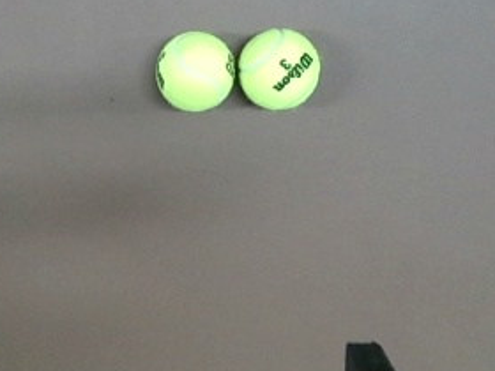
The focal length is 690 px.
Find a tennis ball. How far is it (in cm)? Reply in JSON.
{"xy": [195, 69], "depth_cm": 55.7}
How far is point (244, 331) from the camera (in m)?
0.662
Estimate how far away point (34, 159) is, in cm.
63.9
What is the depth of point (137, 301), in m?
0.660
